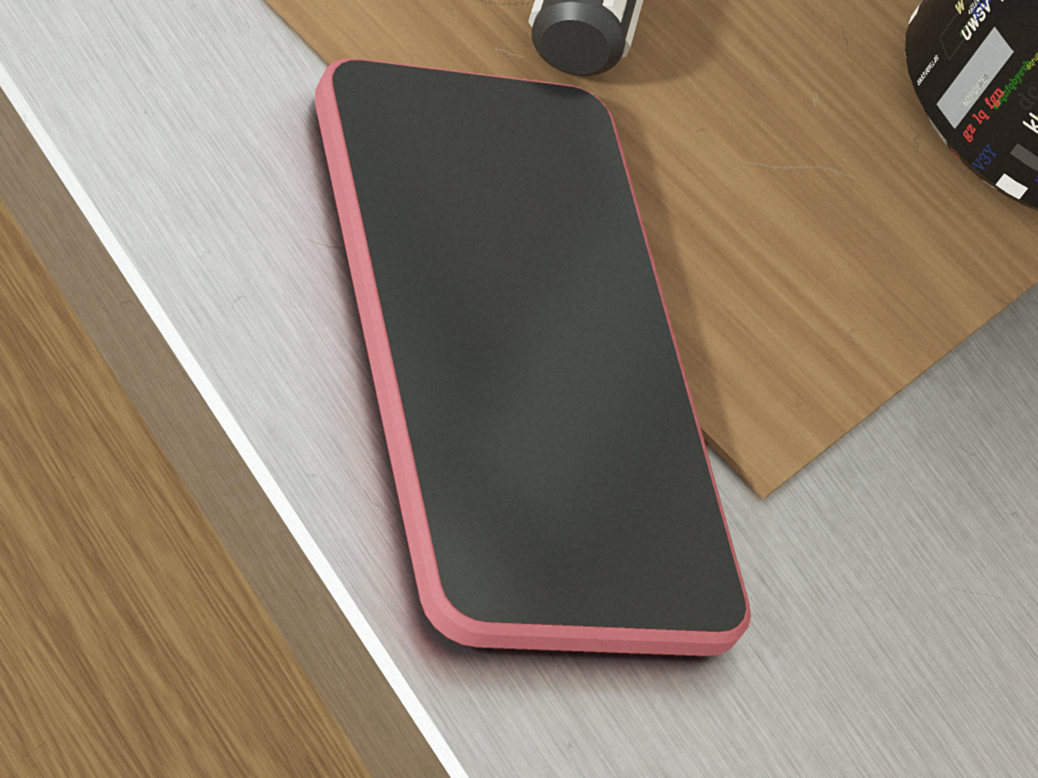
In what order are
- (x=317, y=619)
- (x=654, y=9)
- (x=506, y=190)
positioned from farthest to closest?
(x=654, y=9), (x=506, y=190), (x=317, y=619)

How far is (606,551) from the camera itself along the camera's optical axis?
67.0 centimetres

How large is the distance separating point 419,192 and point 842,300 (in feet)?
0.37

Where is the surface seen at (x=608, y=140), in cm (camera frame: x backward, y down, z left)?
(-74.8, -5.9, -2.1)

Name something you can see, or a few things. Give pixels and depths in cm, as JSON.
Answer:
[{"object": "phone", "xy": [526, 366], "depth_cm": 69.3}]

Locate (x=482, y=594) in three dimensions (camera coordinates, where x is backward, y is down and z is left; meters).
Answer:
(-0.650, 0.043, 0.008)

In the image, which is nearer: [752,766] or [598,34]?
[752,766]

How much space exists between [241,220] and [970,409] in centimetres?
18.6

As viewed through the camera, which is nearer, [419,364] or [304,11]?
[419,364]

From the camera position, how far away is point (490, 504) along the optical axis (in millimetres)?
665

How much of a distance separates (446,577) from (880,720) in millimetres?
107

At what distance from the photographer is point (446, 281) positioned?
69.9 cm

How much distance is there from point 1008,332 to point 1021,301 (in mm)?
13

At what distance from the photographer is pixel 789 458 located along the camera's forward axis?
2.363 ft

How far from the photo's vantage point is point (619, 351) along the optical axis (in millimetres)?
707

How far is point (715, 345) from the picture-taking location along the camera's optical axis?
733mm

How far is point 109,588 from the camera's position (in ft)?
5.79

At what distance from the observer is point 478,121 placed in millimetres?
734
